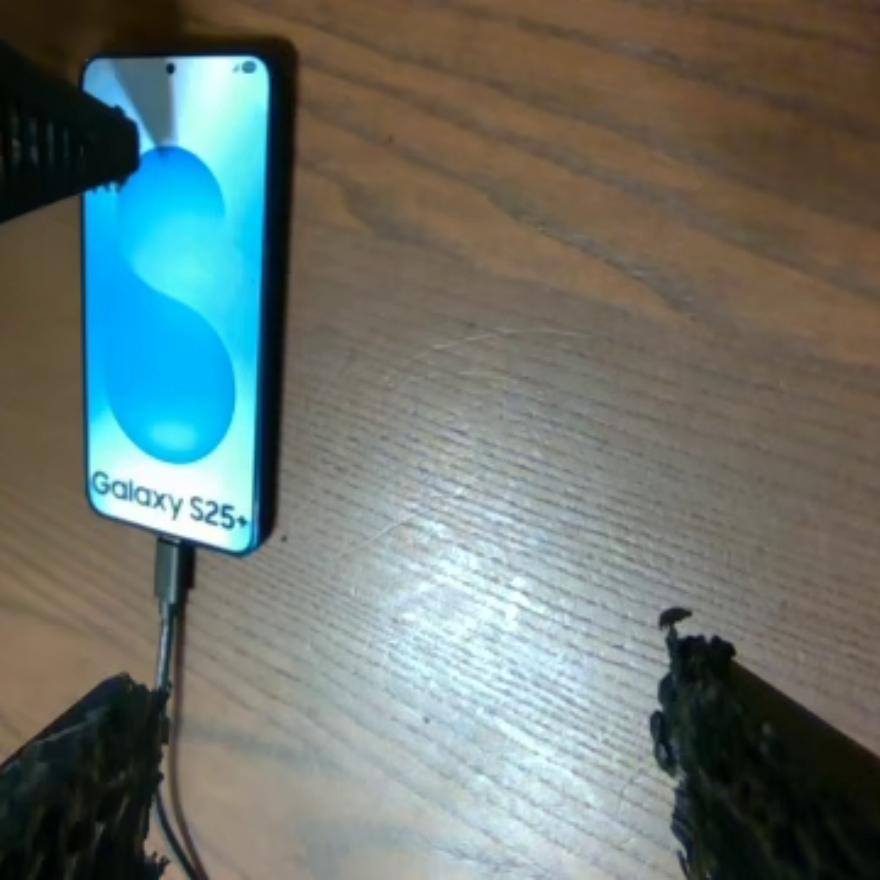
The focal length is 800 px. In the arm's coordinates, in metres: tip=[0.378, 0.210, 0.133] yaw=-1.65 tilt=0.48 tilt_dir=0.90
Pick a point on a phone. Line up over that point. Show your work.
Phone: pixel (184, 231)
Where the gripper would land: (582, 485)
Offset right in the image ≈ -0.123 m
Offset up in the image ≈ 0.071 m
Image right, in the arm's axes = (cos(yaw), sin(yaw)) = (cos(-1.65), sin(-1.65)) = (-0.079, -0.997)
Image up, in the arm's axes = (-sin(yaw), cos(yaw)) = (0.997, -0.079)
Move = offset right × image right + offset up × image up = -0.123 × (-0.079, -0.997) + 0.071 × (0.997, -0.079) = (0.081, 0.117) m
Target = tip + move = (0.378, 0.210) + (0.081, 0.117) = (0.459, 0.327) m
Length of the move = √(0.081² + 0.117²) = 0.142 m
Lined up before moving (within 0.02 m)? 0.142 ≥ 0.02, so no
